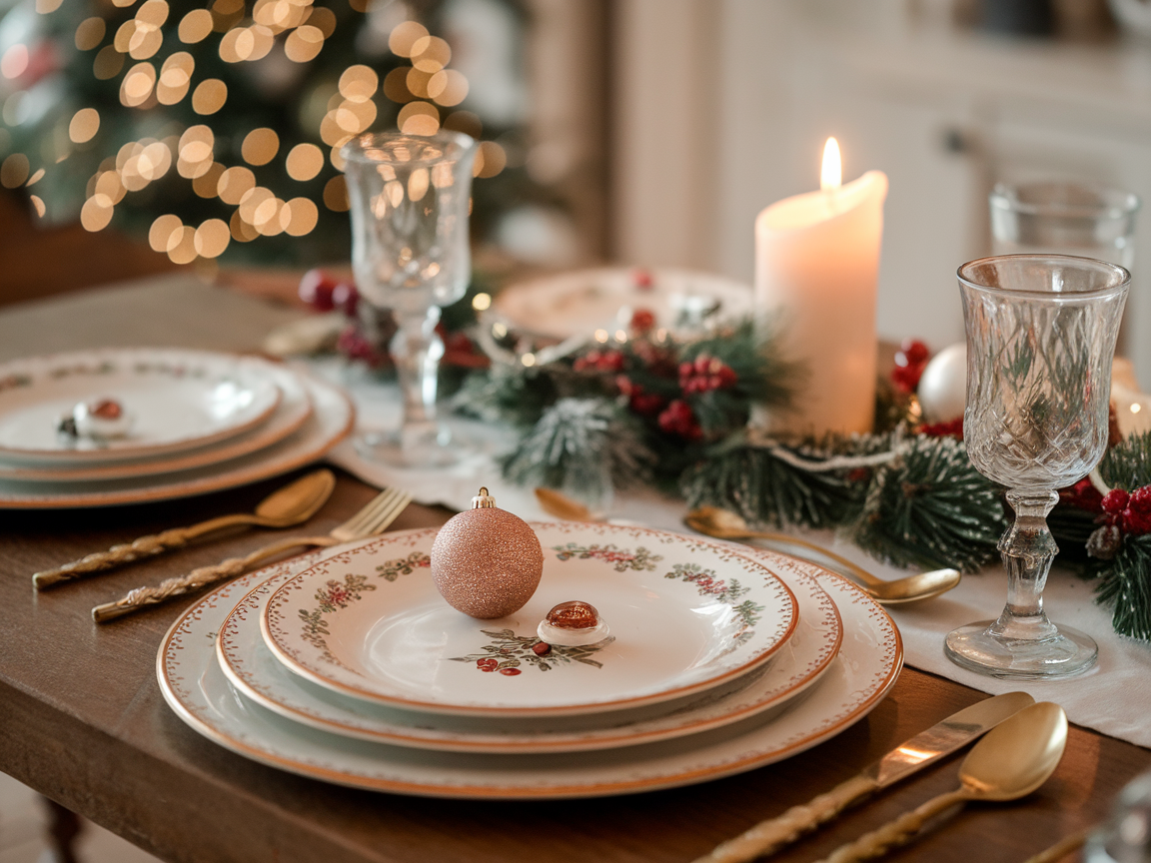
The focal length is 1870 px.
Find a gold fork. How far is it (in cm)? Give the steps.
Pixel: (242, 564)
Edges: (92, 617), (410, 499)
Apparent size = √((410 - 92)² + (617 - 499)²) = 339 px
Physical size ≈ 16.7 cm
Depth = focal length · physical size / apparent size = 1870 · 16.7 / 339 = 92.1 cm
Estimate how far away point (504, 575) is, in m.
0.794
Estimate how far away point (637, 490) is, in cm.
103.1
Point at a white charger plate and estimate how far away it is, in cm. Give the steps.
Pixel: (525, 774)
Edges: (180, 717), (893, 682)
Apparent size = √((893 - 180)² + (717 - 682)²) = 714 px
Physical size ≈ 27.6 cm
Depth = focal length · physical size / apparent size = 1870 · 27.6 / 714 = 72.3 cm
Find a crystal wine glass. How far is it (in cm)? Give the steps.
Pixel: (1034, 433)
Edges: (1020, 675), (1047, 255)
Apparent size = √((1047 - 1020)² + (675 - 255)²) = 421 px
Physical size ≈ 17.9 cm
Depth = focal length · physical size / apparent size = 1870 · 17.9 / 421 = 79.5 cm
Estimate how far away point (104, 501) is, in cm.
97.1
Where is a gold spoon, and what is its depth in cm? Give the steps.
Pixel: (263, 515)
Edges: (32, 582), (334, 488)
Apparent size = √((334 - 32)² + (582 - 488)²) = 316 px
Physical size ≈ 16.6 cm
Depth = focal length · physical size / apparent size = 1870 · 16.6 / 316 = 98.2 cm
